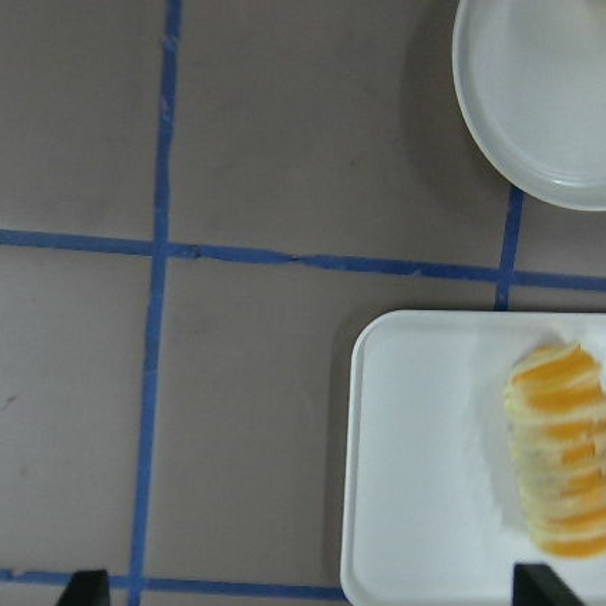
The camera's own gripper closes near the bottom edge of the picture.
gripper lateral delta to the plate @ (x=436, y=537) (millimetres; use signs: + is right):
117
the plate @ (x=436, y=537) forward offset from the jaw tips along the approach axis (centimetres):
31.0
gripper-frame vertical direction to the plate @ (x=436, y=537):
down
